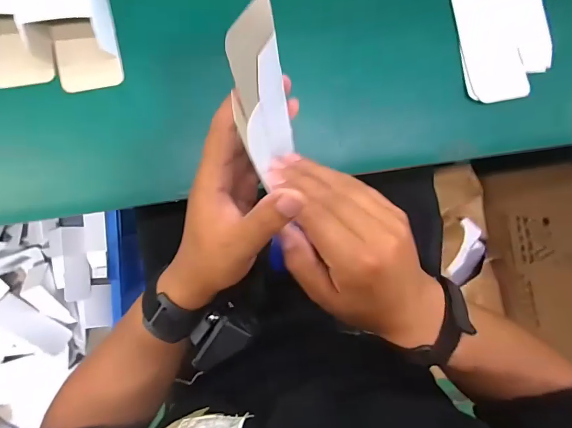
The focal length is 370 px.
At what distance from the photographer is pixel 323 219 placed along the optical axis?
245mm

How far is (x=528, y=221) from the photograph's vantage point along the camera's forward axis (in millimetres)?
1019

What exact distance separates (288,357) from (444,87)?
0.353 meters

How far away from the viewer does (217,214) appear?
249 millimetres

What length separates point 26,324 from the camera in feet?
2.176

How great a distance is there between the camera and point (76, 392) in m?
0.327

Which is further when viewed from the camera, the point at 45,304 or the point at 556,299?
the point at 556,299

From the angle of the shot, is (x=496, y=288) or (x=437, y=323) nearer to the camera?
(x=437, y=323)

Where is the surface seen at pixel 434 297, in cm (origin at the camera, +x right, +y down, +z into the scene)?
(11.4, 6.3, 30.3)

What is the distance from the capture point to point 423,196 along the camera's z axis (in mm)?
559

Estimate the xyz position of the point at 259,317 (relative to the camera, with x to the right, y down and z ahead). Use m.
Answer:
(-0.032, 0.118, 0.437)

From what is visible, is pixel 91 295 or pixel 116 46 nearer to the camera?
pixel 116 46

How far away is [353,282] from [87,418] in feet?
0.845

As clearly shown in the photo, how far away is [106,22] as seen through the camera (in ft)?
1.144

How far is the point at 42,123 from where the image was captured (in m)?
0.362

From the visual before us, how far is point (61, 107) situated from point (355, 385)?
396 millimetres

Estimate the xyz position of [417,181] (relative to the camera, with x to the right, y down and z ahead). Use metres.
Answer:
(0.191, -0.050, 0.557)

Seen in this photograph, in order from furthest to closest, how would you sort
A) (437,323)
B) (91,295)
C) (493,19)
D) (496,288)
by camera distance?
(496,288) > (91,295) > (493,19) > (437,323)

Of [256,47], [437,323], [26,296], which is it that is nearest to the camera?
[256,47]

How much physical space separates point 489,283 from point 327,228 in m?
1.004

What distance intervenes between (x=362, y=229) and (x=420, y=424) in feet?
0.460

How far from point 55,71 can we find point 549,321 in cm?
119.8

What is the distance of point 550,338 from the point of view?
1.024m
